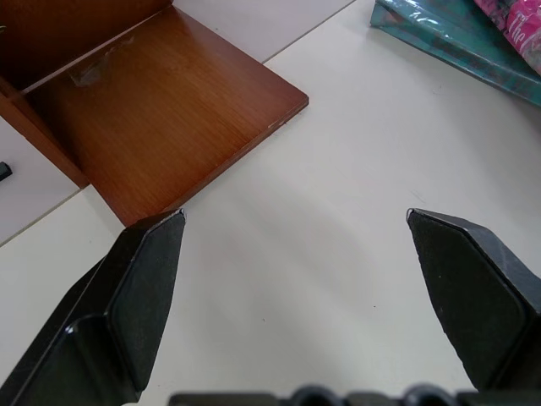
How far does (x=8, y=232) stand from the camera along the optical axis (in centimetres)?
23.1

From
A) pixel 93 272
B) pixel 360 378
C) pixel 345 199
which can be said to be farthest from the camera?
pixel 345 199

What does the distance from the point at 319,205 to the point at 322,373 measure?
101mm

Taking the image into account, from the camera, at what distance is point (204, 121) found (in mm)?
257

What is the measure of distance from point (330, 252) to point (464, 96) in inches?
6.83

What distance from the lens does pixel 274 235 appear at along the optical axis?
0.213m

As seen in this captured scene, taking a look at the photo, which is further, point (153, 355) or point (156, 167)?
point (156, 167)

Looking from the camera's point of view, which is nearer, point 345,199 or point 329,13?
point 345,199

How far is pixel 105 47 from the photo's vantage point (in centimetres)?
30.7

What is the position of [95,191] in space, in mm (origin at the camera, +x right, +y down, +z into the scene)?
(-127, -9, 239)

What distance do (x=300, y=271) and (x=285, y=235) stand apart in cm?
2.6

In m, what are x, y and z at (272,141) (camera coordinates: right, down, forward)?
(0.002, -0.047, 0.251)

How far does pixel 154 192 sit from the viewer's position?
0.230 metres

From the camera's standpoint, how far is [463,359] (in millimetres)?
75

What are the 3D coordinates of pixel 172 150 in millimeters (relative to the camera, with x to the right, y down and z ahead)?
(-73, -40, 246)

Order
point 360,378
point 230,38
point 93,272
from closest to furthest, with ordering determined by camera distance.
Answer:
point 93,272 → point 360,378 → point 230,38

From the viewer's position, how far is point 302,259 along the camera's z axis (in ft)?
0.663

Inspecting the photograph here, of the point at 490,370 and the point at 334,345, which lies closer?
the point at 490,370

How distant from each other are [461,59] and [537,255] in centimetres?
16.4

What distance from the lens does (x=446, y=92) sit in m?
0.264

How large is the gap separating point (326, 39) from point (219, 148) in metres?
0.155

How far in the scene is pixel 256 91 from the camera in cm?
27.0

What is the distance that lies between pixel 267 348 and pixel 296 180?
0.111 m
